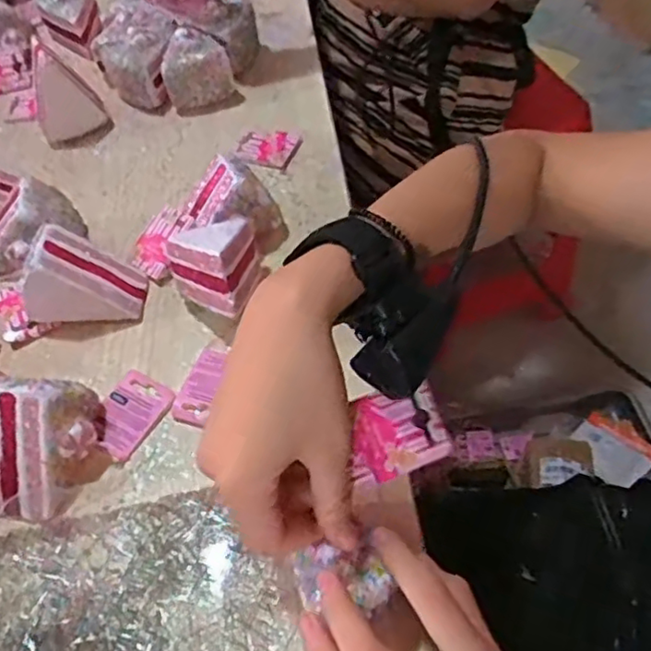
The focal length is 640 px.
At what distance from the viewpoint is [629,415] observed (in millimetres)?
1135

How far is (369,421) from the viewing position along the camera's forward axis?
1.088 feet

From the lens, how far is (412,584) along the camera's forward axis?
30.3cm

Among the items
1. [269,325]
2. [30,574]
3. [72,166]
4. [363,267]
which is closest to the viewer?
[269,325]

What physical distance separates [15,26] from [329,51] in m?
0.390

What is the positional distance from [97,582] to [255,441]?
0.178m

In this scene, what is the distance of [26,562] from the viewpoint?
15.42 inches

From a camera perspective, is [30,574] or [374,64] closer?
[30,574]

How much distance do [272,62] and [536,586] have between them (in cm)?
56.2

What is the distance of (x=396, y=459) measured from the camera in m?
0.330

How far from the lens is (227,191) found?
498 millimetres

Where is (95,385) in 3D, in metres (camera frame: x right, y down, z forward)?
(-0.168, 0.044, 0.466)

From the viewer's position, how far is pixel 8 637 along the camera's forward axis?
36.4 cm

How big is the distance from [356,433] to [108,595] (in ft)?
0.601

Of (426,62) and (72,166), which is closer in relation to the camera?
(72,166)

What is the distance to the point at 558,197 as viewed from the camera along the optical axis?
14.29 inches

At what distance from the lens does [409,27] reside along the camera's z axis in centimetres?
79.4

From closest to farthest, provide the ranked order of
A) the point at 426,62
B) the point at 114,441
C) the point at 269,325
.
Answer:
the point at 269,325
the point at 114,441
the point at 426,62

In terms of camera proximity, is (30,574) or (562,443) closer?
(30,574)

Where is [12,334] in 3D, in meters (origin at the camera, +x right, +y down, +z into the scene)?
(-0.243, 0.007, 0.495)

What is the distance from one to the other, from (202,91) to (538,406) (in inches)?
33.11

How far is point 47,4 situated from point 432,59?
1.503ft

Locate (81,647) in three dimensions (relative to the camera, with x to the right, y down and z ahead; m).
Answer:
(-0.137, 0.181, 0.358)
